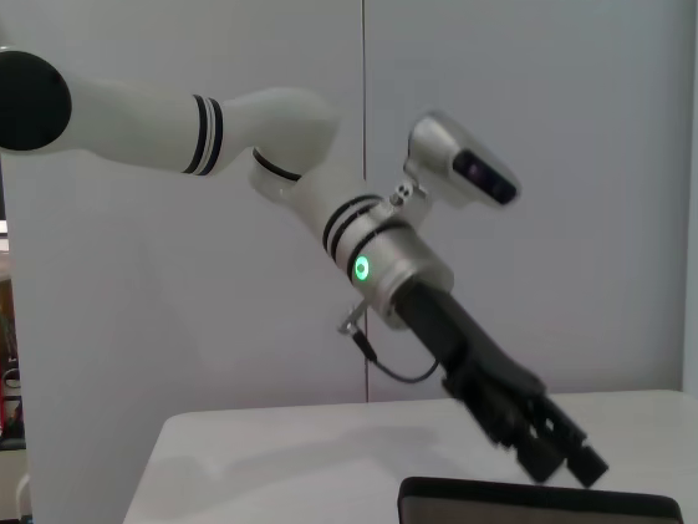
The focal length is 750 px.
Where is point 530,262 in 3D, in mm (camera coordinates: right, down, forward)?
(208, 0, 861)

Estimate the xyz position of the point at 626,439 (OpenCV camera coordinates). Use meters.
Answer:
(0.274, 0.176, 0.745)

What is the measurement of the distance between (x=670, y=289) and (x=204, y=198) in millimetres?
543

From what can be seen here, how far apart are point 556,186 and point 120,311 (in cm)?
50.2

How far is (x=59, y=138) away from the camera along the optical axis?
0.453 metres

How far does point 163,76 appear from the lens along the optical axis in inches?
30.95

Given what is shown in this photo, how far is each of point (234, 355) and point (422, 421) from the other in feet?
0.723

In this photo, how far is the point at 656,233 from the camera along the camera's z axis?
86.5 cm

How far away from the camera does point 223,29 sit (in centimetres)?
78.4

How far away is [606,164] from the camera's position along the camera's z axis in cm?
84.8

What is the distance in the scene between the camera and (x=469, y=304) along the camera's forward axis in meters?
0.862

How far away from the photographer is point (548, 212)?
2.796 feet

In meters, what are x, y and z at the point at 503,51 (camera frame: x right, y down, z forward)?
(0.167, -0.228, 0.816)

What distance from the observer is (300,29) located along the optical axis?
2.594 ft

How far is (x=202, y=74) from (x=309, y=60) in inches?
4.41

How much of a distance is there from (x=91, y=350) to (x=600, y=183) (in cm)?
59.3

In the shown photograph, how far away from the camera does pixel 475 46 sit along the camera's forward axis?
0.812m

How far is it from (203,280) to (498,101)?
378 mm
